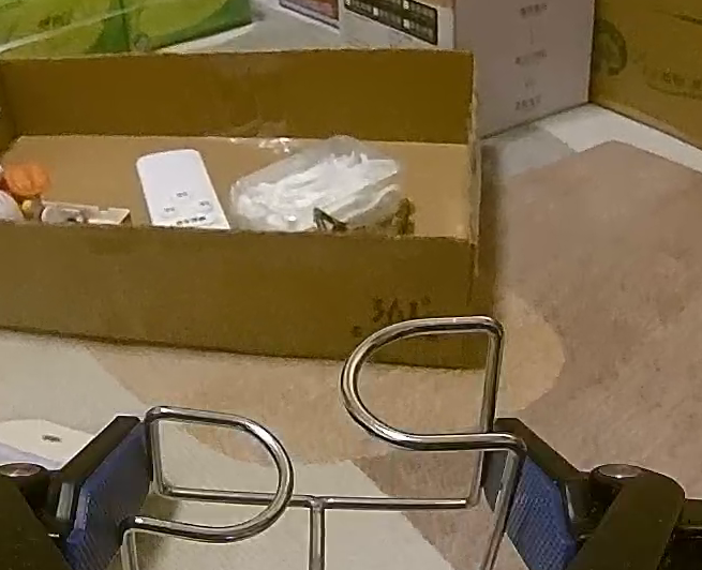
So is the surface at (217, 203) further from the camera than 25 centimeters, would you say?
[a] Yes
[b] No
a

Depth to the surface at (229, 137), please.
[a] 17.7 centimeters
[b] 88.7 centimeters
[c] 51.9 centimeters
[d] 30.3 centimeters
c

Can you tell how far the surface at (666, 405) is from the camera?
[a] 13.3 centimeters
[b] 20.4 centimeters
[c] 8.7 centimeters
[d] 31.2 centimeters
d

how far away is the surface at (674, 246) from the camera in this shot
[a] 40.3 centimeters
[b] 66.5 centimeters
a

